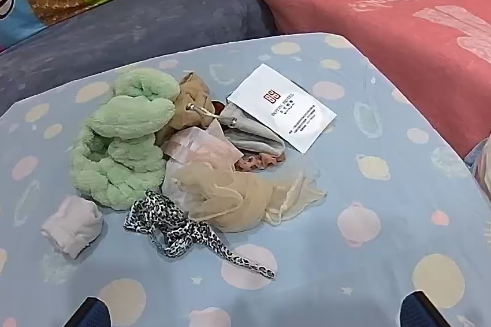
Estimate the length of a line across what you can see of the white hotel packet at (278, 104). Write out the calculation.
Real size ≈ 11.5 cm
Opposite edges: (243, 79), (321, 135)
Size in pixels = √((321 − 243)² + (135 − 79)²) = 96 px
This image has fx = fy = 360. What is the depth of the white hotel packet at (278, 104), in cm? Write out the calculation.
Distance = focal length × real size ÷ size in pixels = 360 × 11.5 ÷ 96 = 43.1 cm
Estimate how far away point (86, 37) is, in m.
0.755
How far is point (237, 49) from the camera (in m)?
0.581
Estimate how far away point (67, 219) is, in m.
0.317
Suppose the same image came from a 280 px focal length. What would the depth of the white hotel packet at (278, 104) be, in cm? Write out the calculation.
Distance = focal length × real size ÷ size in pixels = 280 × 11.5 ÷ 96 = 33.5 cm
